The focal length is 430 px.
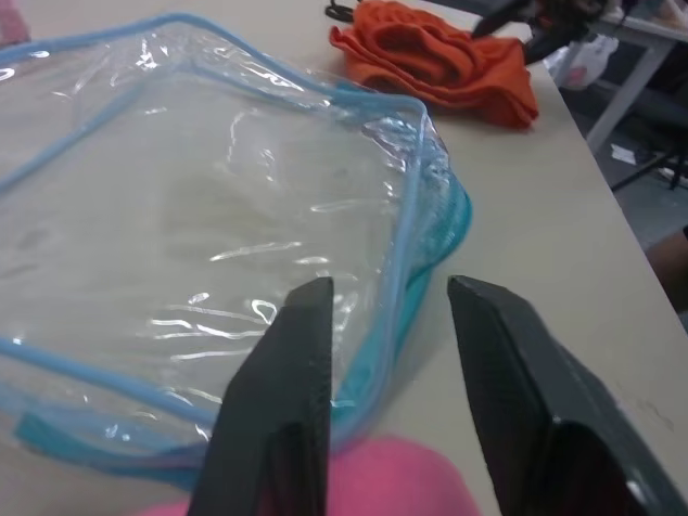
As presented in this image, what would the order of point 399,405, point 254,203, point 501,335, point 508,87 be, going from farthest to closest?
point 508,87 → point 254,203 → point 399,405 → point 501,335

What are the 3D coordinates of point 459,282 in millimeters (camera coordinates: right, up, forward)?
(24, -5, 89)

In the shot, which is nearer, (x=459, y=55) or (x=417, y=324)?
(x=417, y=324)

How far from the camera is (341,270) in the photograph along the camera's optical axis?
0.18 metres

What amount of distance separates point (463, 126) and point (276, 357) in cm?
31.5

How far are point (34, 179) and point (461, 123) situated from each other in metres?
0.29

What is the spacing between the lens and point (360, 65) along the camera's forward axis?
0.34 metres

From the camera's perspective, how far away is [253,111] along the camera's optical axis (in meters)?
0.26

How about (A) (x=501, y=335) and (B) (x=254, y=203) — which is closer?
(A) (x=501, y=335)

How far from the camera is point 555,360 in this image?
0.06 metres

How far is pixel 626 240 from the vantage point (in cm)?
27.1

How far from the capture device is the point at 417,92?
1.108 ft

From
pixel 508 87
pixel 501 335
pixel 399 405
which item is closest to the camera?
pixel 501 335

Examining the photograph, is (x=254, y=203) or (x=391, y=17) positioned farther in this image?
(x=391, y=17)

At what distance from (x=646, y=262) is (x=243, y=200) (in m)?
0.24

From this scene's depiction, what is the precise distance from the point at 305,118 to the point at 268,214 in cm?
9.2

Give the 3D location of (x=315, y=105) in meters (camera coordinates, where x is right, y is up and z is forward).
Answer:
(-0.018, 0.098, 0.276)

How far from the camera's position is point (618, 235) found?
0.27 m

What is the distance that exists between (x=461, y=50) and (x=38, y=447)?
14.89 inches

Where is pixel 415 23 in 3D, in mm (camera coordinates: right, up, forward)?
(62, 204, 370)

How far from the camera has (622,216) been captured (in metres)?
0.29

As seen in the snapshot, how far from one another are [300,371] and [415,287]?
0.12 m

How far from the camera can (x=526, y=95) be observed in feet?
1.14
